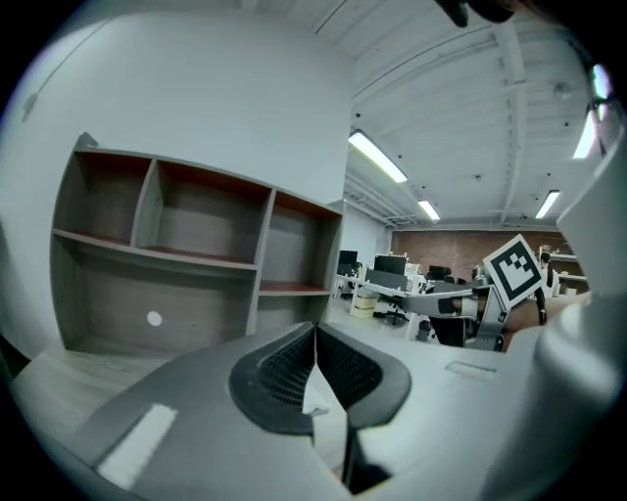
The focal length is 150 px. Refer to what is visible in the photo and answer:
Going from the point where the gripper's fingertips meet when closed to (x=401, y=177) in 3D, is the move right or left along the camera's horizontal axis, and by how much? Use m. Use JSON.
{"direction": "right", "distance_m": 1.333}

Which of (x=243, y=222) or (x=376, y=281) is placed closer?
(x=243, y=222)

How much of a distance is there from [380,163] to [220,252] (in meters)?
2.134

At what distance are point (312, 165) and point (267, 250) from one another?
1.282 ft

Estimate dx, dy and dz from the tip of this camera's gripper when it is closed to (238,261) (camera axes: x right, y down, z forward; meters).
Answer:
(-0.203, -0.023, 0.256)

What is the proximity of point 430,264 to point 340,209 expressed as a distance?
497.7 centimetres

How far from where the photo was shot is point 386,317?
2.944 meters

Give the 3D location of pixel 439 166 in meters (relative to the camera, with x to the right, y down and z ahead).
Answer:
(2.167, -1.430, 1.856)

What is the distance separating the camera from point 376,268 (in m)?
2.612

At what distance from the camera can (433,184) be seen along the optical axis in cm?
239.0

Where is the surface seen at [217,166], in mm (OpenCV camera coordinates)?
(-296, -262, 380)

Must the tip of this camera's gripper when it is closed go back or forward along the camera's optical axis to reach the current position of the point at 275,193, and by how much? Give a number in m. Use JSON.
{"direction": "forward", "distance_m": 0.259}

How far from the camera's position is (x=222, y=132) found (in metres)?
0.369

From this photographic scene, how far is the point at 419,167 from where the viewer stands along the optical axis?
2.083 metres

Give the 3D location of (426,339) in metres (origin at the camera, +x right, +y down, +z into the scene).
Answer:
(1.972, 1.542, 1.944)

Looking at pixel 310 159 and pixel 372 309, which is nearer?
pixel 310 159

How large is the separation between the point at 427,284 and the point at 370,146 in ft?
7.450

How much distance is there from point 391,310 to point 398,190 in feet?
9.616

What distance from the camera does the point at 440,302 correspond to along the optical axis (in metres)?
0.144

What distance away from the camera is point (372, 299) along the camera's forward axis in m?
2.880

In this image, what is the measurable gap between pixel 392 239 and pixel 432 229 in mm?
1414

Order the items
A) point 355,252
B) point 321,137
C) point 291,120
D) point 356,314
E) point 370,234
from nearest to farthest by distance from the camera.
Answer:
point 291,120 < point 321,137 < point 356,314 < point 355,252 < point 370,234

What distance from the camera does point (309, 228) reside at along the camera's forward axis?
1.889 feet

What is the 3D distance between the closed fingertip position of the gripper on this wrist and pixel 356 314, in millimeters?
3167

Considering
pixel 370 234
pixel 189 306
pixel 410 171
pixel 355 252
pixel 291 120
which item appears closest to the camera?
pixel 189 306

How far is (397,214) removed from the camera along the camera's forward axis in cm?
405.2

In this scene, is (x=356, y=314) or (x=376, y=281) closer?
(x=376, y=281)
